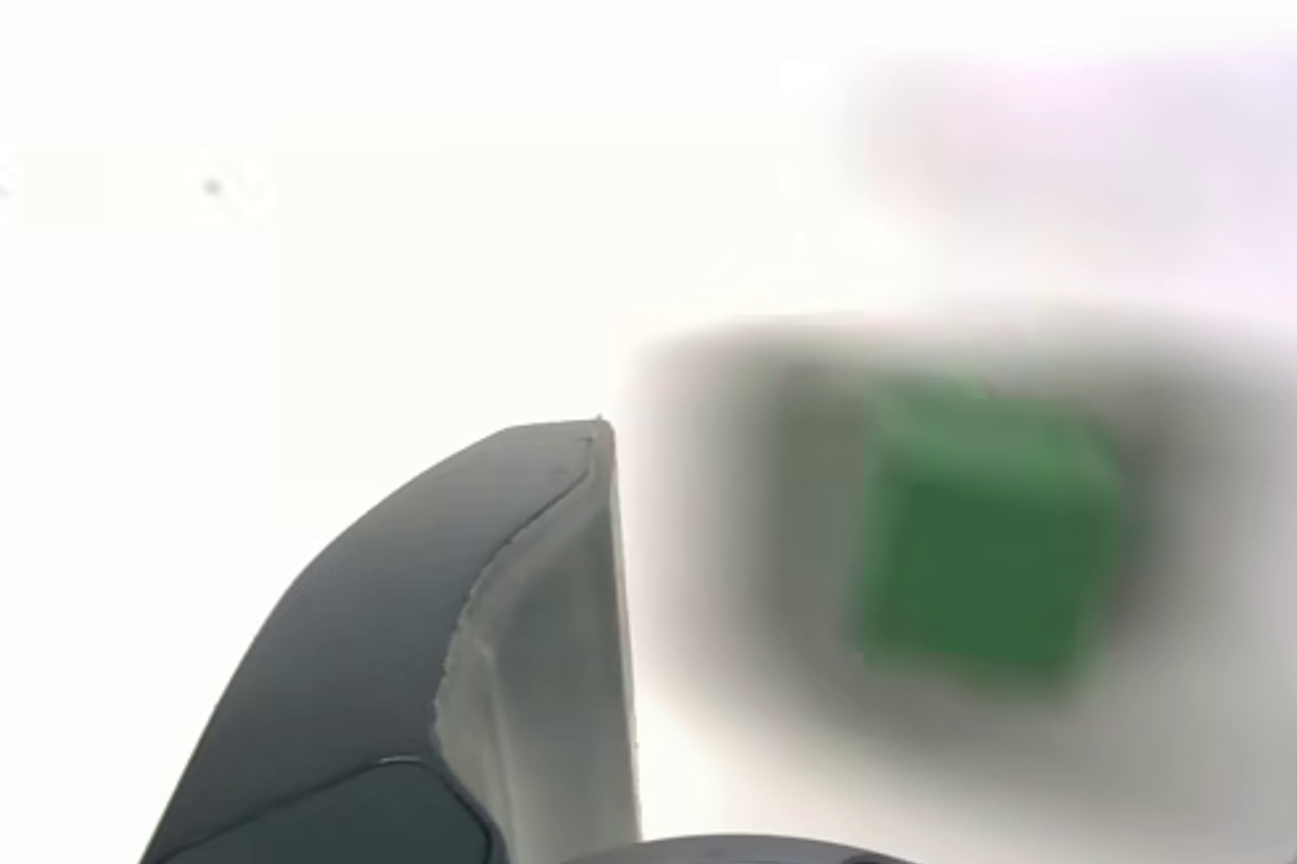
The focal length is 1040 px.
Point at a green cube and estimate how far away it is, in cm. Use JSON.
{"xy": [994, 492], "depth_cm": 18.2}
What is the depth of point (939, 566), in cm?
18.8
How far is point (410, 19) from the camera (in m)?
0.20
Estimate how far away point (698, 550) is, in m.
0.23
